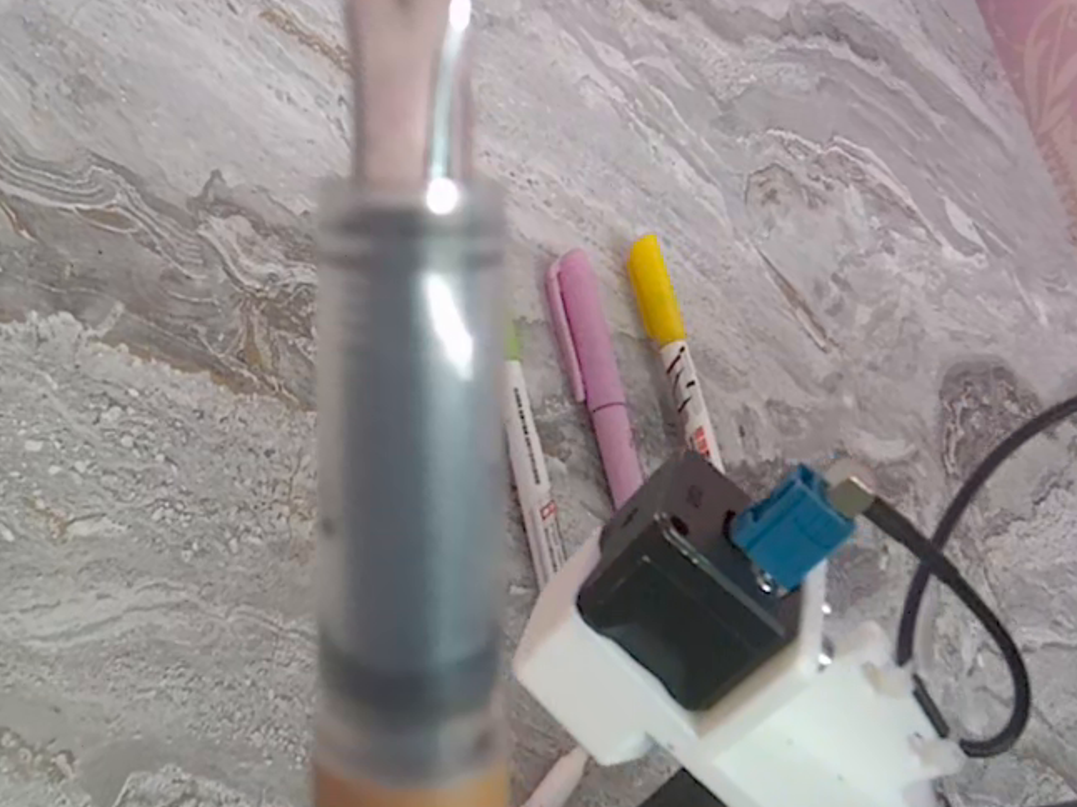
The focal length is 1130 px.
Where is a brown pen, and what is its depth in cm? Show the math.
Position in the image: (407, 309)
Edges: (319, 651), (499, 651)
Apparent span = 499 - 319 = 180 px
Actual span ≈ 1.0 cm
Distance = focal length · actual span / apparent span = 1130 · 1.0 / 180 = 6.3 cm
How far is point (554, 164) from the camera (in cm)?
43.8
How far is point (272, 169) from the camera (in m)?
0.356
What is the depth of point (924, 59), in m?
0.674
